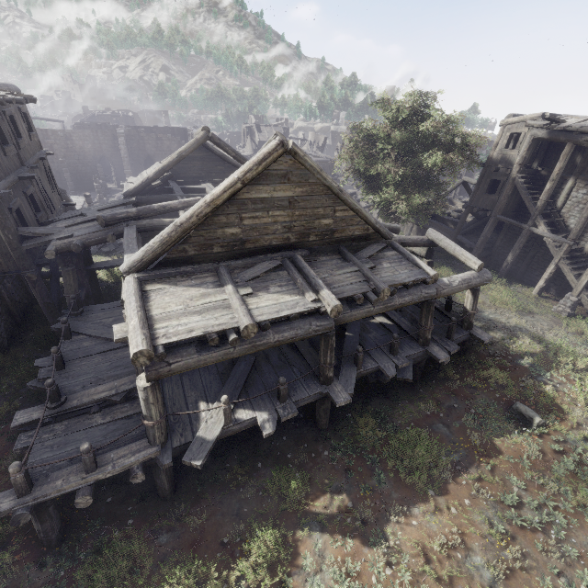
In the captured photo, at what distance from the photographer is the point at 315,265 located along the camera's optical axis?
900cm

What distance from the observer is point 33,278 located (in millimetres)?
10852

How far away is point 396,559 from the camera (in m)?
6.33

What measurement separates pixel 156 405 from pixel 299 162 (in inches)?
272

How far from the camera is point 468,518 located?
695 cm

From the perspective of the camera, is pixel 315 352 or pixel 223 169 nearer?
pixel 315 352

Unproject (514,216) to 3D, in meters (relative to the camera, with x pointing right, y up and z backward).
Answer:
(15.63, 5.49, -20.80)

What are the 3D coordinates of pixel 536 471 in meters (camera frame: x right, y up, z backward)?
(6.39, -4.70, -7.77)

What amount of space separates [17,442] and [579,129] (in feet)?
85.8

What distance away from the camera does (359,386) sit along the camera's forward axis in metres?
11.0

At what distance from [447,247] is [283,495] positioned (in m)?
9.96

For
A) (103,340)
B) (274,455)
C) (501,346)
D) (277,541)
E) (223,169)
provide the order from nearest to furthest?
(277,541), (274,455), (103,340), (501,346), (223,169)

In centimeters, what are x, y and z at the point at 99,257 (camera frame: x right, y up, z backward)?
(-1383, 258, -2092)

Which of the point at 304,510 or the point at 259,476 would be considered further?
the point at 259,476

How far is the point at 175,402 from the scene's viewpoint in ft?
25.7

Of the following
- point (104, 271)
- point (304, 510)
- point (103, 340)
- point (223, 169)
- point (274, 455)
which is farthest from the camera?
point (223, 169)

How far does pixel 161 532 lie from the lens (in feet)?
22.6

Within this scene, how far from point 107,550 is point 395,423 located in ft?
26.3

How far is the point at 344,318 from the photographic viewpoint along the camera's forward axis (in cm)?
802

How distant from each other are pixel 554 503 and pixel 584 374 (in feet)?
19.9

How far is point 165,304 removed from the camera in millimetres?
6828

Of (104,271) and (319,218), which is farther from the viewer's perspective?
(104,271)

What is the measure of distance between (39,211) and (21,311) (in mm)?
5014
